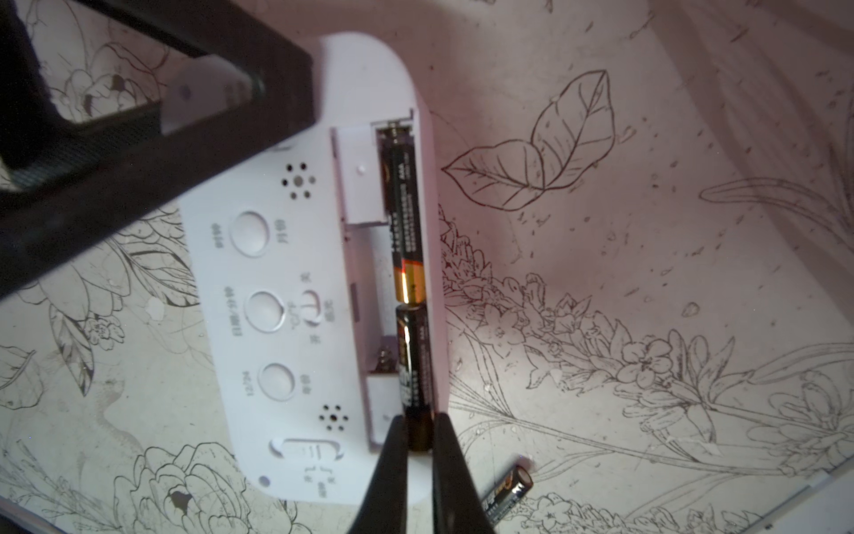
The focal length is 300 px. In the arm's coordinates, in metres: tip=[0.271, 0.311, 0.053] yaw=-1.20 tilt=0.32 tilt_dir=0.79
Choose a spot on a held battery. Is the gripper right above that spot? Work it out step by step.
Held battery: pixel (415, 370)
Where the gripper would land: (434, 359)
Gap right in the image ~ -0.002 m
Gap up in the image ~ 0.020 m, after correcting for the viewing angle (in raw pixels, the point is below the landing spot)
Image right, in the arm's axes = (cos(yaw), sin(yaw)) = (cos(-1.20), sin(-1.20)) = (0.362, -0.932)
Image up, in the arm's axes = (-sin(yaw), cos(yaw)) = (0.932, 0.362)
Move = gap right * image right + gap up * image up = -0.002 * (0.362, -0.932) + 0.020 * (0.932, 0.362) = (0.018, 0.009) m
Goal = tip + move = (0.271, 0.311) + (0.018, 0.009) = (0.289, 0.320) m
Distance to move = sqrt(0.018**2 + 0.009**2) = 0.02012 m
Lined up (within 0.02 m)? 0.02012 >= 0.02, so no
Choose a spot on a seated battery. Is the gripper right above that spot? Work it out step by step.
Seated battery: pixel (405, 209)
Where the gripper would land: (434, 359)
Gap right in the image ~ -0.006 m
Gap up in the image ~ 0.065 m
Image right, in the arm's axes = (cos(yaw), sin(yaw)) = (cos(-1.20), sin(-1.20)) = (0.362, -0.932)
Image up, in the arm's axes = (-sin(yaw), cos(yaw)) = (0.932, 0.362)
Move = gap right * image right + gap up * image up = -0.006 * (0.362, -0.932) + 0.065 * (0.932, 0.362) = (0.058, 0.029) m
Goal = tip + move = (0.271, 0.311) + (0.058, 0.029) = (0.329, 0.340) m
Distance to move = sqrt(0.058**2 + 0.029**2) = 0.065 m
Lined up (within 0.02 m)? 0.065 >= 0.02, so no
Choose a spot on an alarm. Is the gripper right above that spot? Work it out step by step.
Alarm: pixel (277, 277)
Where the gripper would land: (434, 359)
Gap right in the image ~ -0.043 m
Gap up in the image ~ 0.046 m
Image right, in the arm's axes = (cos(yaw), sin(yaw)) = (cos(-1.20), sin(-1.20)) = (0.362, -0.932)
Image up, in the arm's axes = (-sin(yaw), cos(yaw)) = (0.932, 0.362)
Move = gap right * image right + gap up * image up = -0.043 * (0.362, -0.932) + 0.046 * (0.932, 0.362) = (0.027, 0.057) m
Goal = tip + move = (0.271, 0.311) + (0.027, 0.057) = (0.298, 0.368) m
Distance to move = sqrt(0.027**2 + 0.057**2) = 0.063 m
Lined up (within 0.02 m)? 0.063 >= 0.02, so no
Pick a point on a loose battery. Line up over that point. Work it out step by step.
Loose battery: pixel (506, 491)
Where the gripper would land: (434, 359)
Gap right in the image ~ 0.036 m
Gap up in the image ~ -0.057 m
Image right, in the arm's axes = (cos(yaw), sin(yaw)) = (cos(-1.20), sin(-1.20)) = (0.362, -0.932)
Image up, in the arm's axes = (-sin(yaw), cos(yaw)) = (0.932, 0.362)
Move = gap right * image right + gap up * image up = 0.036 * (0.362, -0.932) + (-0.057) * (0.932, 0.362) = (-0.040, -0.054) m
Goal = tip + move = (0.271, 0.311) + (-0.040, -0.054) = (0.231, 0.257) m
Distance to move = sqrt((-0.040)**2 + (-0.054)**2) = 0.067 m
Lined up before moving (within 0.02 m)? 0.067 >= 0.02, so no
